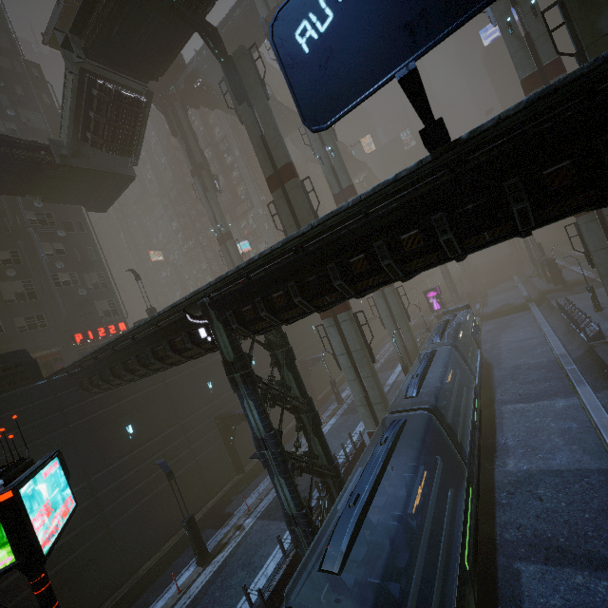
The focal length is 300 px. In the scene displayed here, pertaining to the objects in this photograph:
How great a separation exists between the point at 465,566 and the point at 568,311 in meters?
29.9

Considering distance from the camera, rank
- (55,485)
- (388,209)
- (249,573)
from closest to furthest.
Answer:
(388,209), (55,485), (249,573)

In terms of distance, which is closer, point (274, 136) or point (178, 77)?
point (274, 136)

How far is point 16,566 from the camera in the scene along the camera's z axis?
211 inches

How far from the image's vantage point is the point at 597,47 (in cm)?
1140

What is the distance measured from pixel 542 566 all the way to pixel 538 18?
29.9 meters

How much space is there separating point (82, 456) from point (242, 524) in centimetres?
986

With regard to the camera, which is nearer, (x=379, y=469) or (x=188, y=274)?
(x=379, y=469)

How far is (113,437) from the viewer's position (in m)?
18.5

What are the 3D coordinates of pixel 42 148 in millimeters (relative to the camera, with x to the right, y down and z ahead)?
(-17784, -10554, 20656)

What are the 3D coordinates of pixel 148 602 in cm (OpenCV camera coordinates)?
(-746, 1434, 1459)

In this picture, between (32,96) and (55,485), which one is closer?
(55,485)

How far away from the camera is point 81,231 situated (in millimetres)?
31672

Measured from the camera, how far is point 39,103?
3197 cm

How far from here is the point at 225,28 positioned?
33094mm

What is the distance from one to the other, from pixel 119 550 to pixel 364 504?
17196mm

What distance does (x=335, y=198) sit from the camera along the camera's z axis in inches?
1136

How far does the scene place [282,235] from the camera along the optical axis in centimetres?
6206

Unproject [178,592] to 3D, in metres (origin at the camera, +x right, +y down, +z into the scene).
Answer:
(-5.98, 13.71, 14.45)

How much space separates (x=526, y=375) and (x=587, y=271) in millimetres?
31876

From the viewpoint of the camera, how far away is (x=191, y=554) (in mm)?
16828

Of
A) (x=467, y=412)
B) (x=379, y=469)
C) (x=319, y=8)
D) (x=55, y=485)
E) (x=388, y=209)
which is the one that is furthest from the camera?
(x=467, y=412)

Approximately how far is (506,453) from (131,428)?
22108 mm
